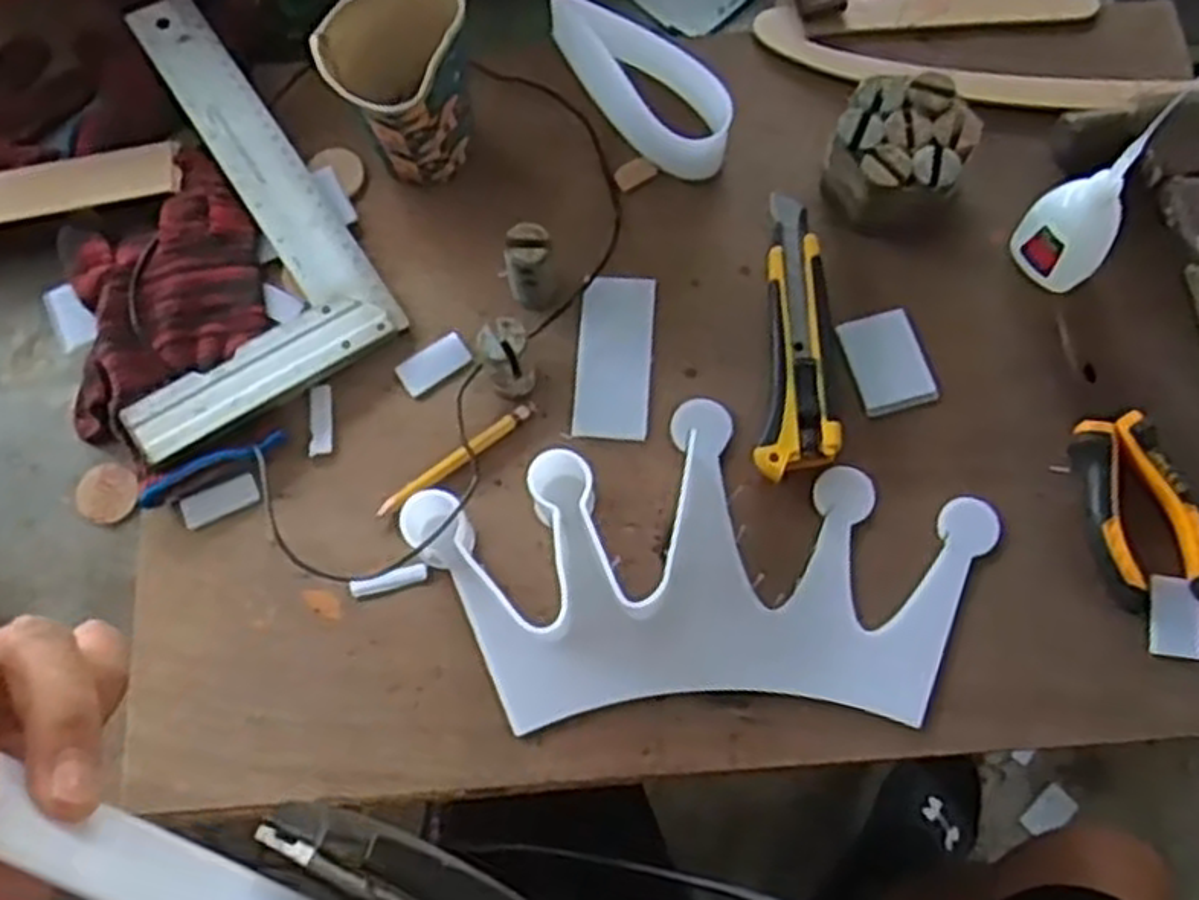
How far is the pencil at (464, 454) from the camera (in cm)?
53.6
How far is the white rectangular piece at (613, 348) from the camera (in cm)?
55.7
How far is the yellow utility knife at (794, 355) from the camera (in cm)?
54.9
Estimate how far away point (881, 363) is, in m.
0.549
